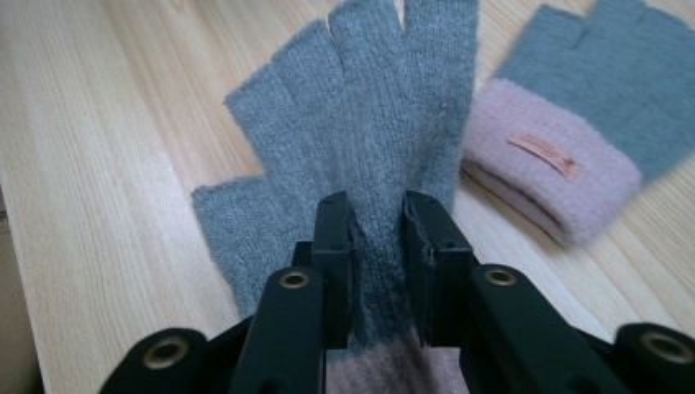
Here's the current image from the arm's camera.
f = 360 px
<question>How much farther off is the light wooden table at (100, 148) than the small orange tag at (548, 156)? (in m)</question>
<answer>approximately 0.032 m</answer>
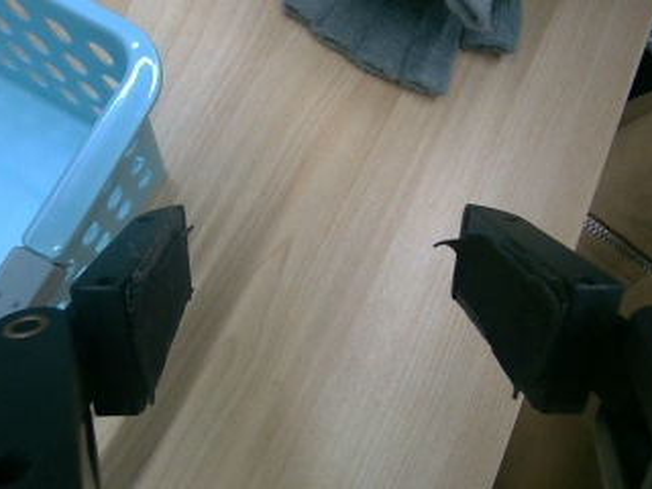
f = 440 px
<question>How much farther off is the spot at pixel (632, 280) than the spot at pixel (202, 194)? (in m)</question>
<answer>approximately 0.039 m</answer>
